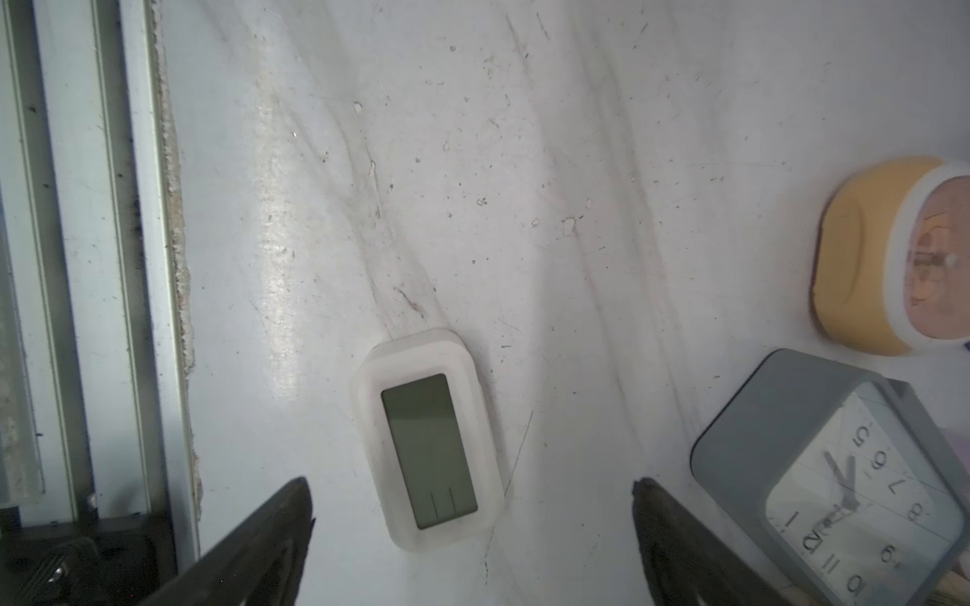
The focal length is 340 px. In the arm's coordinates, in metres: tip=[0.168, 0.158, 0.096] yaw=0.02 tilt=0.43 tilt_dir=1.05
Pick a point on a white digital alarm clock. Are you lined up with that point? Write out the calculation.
White digital alarm clock: at (427, 445)
Going straight down, the gripper lands at: (447, 417)
Error right in the picture ≈ -0.008 m
Error up in the picture ≈ -0.011 m
Picture right, in the arm's axes = (cos(yaw), sin(yaw)) = (cos(0.02), sin(0.02)) = (1.000, 0.020)
Picture up, in the arm's axes = (-sin(yaw), cos(yaw)) = (-0.020, 1.000)
Move = error right × picture right + error up × picture up = -0.008 × (1.000, 0.020) + (-0.011) × (-0.020, 1.000) = (-0.008, -0.011) m
Goal = tip + move = (0.168, 0.158) + (-0.008, -0.011) = (0.160, 0.147) m
Distance to move = √((-0.008)² + (-0.011)²) = 0.014 m
Lined up (within 0.02 m)? 0.014 < 0.02, so yes
